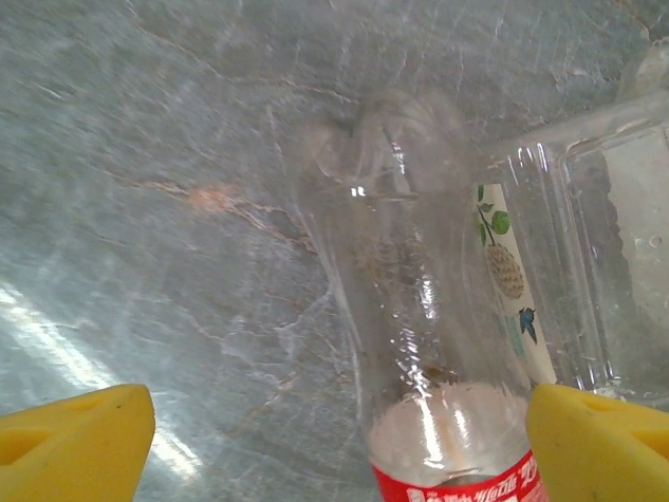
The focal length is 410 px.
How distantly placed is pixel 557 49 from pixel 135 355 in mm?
220

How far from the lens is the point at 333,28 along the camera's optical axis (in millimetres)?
166

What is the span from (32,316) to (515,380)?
188 millimetres

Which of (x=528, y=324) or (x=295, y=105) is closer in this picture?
(x=528, y=324)

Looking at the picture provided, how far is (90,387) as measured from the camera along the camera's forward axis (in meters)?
0.173

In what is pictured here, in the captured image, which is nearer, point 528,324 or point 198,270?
point 528,324

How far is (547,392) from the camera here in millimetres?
86

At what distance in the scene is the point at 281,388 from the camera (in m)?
0.178

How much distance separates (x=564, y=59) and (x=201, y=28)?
152mm

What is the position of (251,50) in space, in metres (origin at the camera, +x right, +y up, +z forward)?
(-0.033, 0.080, 0.164)

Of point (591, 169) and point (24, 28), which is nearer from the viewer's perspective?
point (591, 169)

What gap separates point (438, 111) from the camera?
0.441ft

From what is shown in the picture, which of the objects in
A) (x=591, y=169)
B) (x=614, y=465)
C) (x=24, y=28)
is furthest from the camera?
(x=24, y=28)

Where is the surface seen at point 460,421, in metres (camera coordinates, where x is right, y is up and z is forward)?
(0.040, -0.054, 0.131)

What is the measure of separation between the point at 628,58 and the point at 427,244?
13.3 centimetres

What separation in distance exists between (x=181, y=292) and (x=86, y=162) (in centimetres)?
6.4

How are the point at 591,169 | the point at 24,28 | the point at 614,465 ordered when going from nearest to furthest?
1. the point at 614,465
2. the point at 591,169
3. the point at 24,28

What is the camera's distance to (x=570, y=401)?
0.080 m

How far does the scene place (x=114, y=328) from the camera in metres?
0.171

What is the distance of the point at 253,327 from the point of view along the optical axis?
17.5 centimetres

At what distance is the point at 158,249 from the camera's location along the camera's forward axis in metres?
0.169

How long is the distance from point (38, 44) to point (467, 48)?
17.0 centimetres

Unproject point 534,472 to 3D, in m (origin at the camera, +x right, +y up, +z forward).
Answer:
(0.062, -0.068, 0.126)
